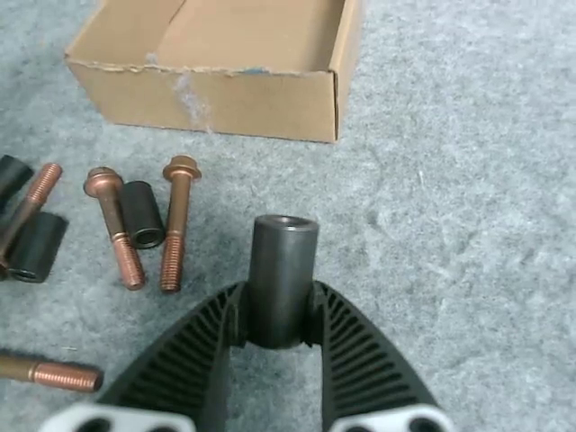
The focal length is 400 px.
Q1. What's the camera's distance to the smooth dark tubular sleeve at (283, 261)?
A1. 11.6 cm.

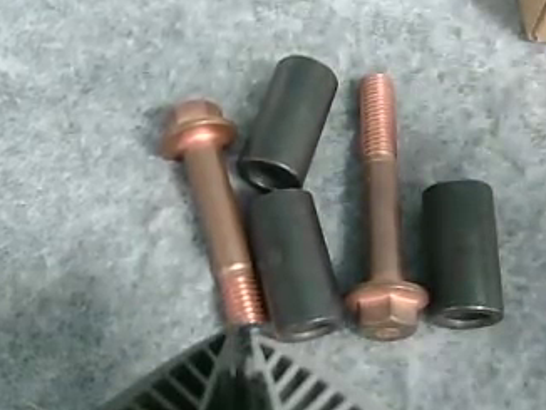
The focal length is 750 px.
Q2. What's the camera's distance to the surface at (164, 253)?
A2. 19.2 cm.

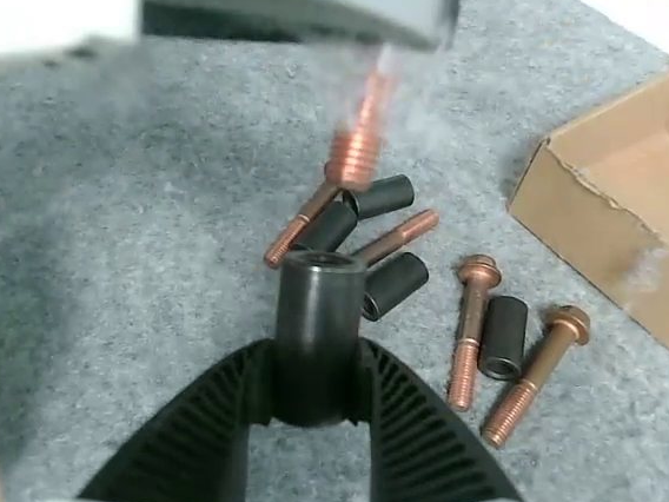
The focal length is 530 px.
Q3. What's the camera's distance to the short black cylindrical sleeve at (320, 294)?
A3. 10.6 cm.

